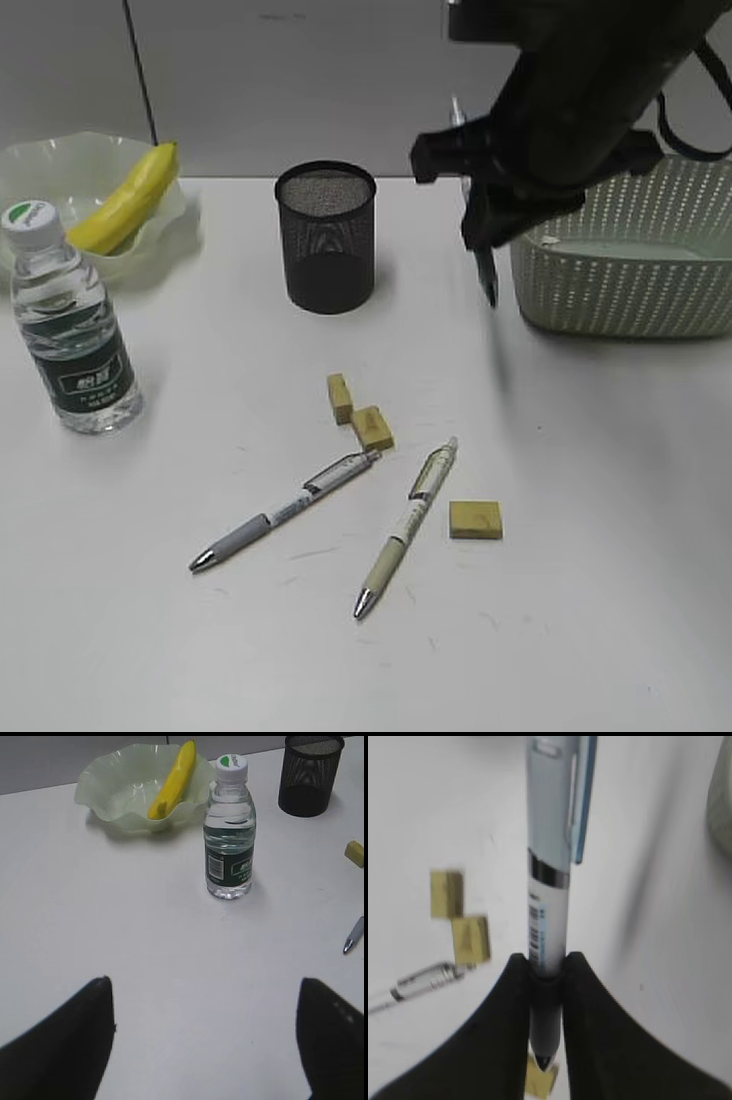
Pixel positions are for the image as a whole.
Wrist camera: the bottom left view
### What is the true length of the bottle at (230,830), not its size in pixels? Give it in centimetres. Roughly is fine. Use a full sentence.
The length of the bottle at (230,830) is about 17 cm.

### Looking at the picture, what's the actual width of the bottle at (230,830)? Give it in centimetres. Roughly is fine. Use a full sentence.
To fit around the bottle at (230,830), the fingers should spread 6 cm.

